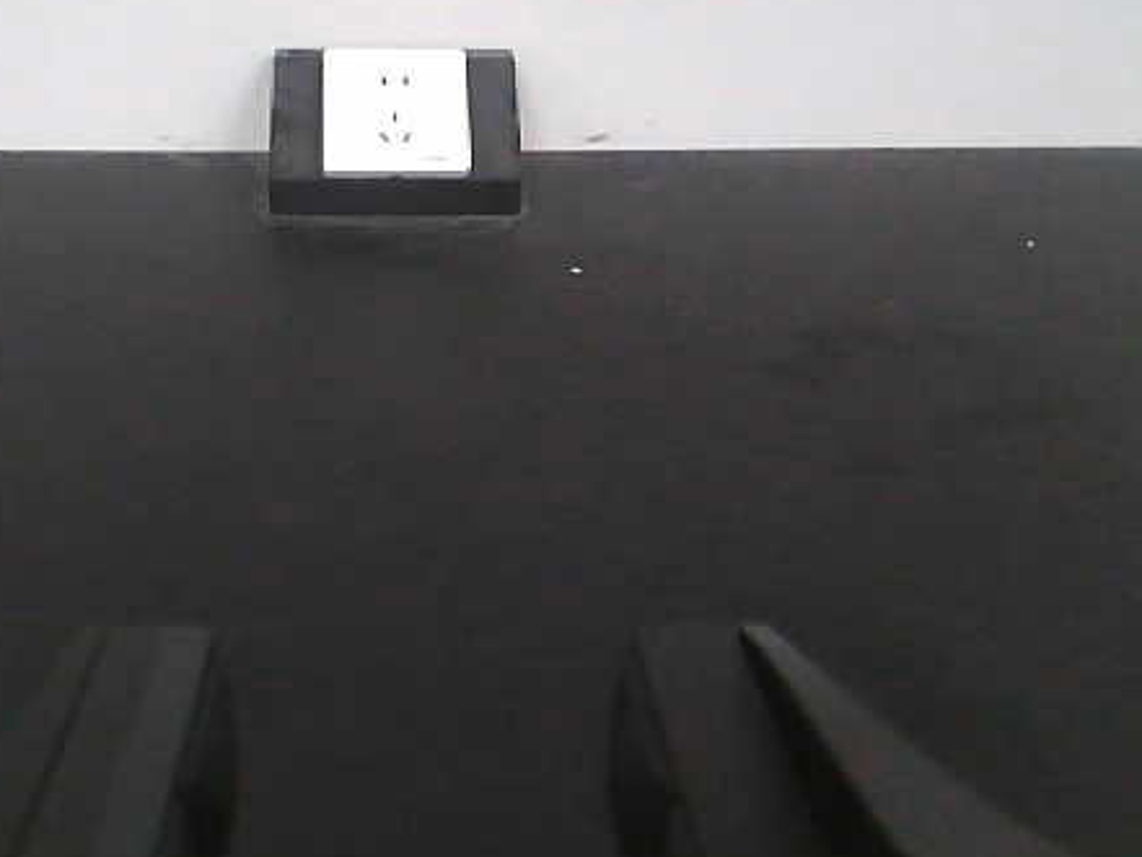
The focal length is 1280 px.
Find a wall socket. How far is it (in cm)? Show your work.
Location: (392, 102)
Endpoints: (322, 113), (467, 113)
Apparent size = 467 − 322 = 145 px
True size ≈ 8.4 cm
Depth = focal length × true size ÷ apparent size = 1280 × 8.4 ÷ 145 = 74.2 cm
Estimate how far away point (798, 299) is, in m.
0.670
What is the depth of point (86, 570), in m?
0.497
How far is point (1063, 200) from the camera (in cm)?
76.1
